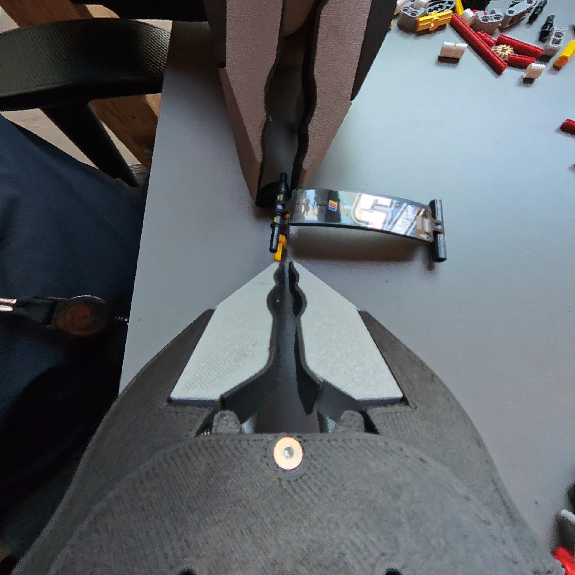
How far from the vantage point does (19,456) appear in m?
0.18

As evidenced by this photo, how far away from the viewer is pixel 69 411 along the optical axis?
0.19m

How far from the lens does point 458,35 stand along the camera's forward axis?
185mm

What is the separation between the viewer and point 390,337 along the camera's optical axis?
84 mm

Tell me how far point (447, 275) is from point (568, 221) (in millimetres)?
79

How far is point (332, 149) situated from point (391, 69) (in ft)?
0.27

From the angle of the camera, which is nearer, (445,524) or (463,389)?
(445,524)

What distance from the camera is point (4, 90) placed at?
0.24 metres

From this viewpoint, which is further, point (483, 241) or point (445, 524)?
point (483, 241)

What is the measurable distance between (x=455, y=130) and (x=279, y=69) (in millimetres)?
144

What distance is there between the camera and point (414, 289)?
0.473 ft

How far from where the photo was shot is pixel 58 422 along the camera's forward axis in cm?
18.2

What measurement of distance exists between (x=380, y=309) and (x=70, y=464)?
0.28 m

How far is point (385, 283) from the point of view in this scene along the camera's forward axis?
14.7 centimetres

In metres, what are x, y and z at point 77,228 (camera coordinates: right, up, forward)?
(-0.172, 0.048, 0.198)

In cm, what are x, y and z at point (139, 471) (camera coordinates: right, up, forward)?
(-2.9, -3.6, 4.7)

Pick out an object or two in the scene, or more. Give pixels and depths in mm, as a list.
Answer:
- shiny holographic sticker [358, 211]: 133 mm
- grey counter [435, 326]: 138 mm

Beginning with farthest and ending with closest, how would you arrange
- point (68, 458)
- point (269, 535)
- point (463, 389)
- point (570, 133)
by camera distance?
point (68, 458) → point (570, 133) → point (463, 389) → point (269, 535)
